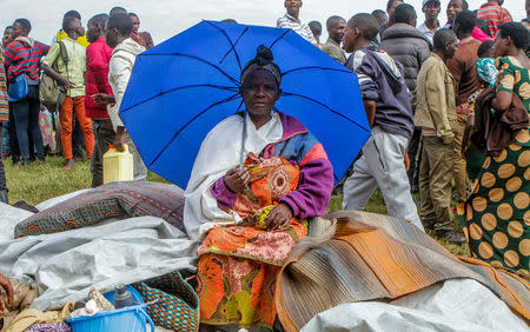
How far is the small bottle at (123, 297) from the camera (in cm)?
264.6
